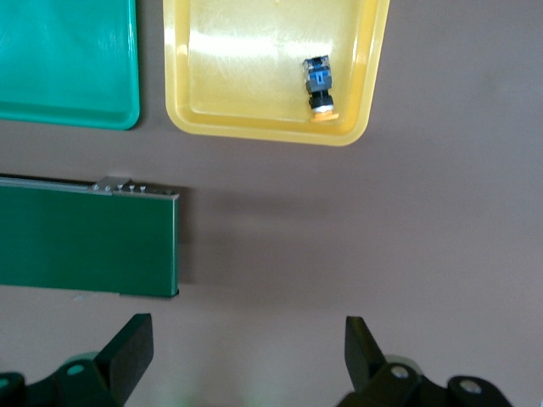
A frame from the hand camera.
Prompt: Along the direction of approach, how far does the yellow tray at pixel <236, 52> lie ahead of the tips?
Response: 289 millimeters

